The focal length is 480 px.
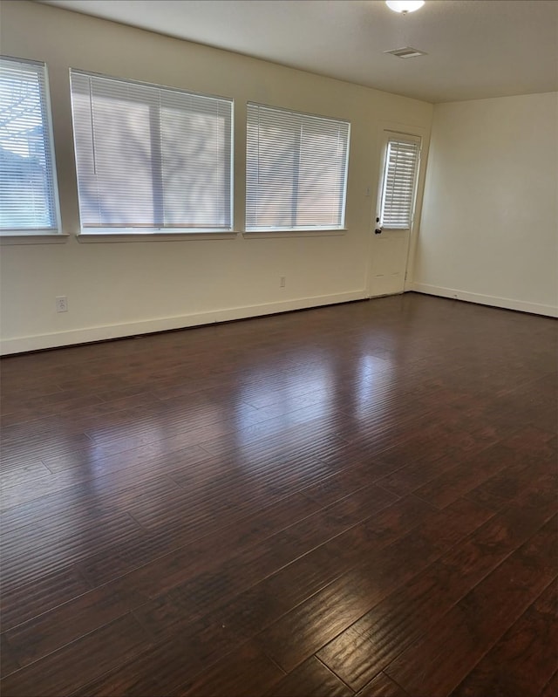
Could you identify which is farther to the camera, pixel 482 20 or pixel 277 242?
pixel 277 242

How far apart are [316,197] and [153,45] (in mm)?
2336

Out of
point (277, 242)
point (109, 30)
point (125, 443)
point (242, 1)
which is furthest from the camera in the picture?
point (277, 242)

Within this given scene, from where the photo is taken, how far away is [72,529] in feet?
6.66

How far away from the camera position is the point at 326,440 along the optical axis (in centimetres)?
283

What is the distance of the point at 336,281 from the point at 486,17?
3.28m

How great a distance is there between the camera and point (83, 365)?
152 inches

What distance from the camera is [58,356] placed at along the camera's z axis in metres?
4.02

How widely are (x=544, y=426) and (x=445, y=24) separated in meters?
2.97

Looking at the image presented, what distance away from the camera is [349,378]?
3.80 m

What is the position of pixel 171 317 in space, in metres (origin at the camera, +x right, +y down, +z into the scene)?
(-1.07, -0.31, 4.81)

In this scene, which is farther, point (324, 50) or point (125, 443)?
point (324, 50)

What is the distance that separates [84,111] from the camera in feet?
12.7

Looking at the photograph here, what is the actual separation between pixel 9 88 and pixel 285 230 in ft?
9.42

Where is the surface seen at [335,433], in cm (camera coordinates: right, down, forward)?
(34, 52, 291)

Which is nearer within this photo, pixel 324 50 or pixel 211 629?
pixel 211 629

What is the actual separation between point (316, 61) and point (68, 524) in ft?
15.0

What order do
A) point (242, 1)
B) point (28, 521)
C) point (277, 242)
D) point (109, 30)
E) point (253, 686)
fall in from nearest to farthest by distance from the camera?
point (253, 686) < point (28, 521) < point (242, 1) < point (109, 30) < point (277, 242)

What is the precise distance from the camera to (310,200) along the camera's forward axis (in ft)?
18.6

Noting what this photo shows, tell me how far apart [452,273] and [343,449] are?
16.4ft

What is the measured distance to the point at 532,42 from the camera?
152 inches

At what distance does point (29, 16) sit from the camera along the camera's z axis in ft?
11.5

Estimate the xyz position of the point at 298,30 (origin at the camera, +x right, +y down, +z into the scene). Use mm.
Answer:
(155, -2510, 3818)
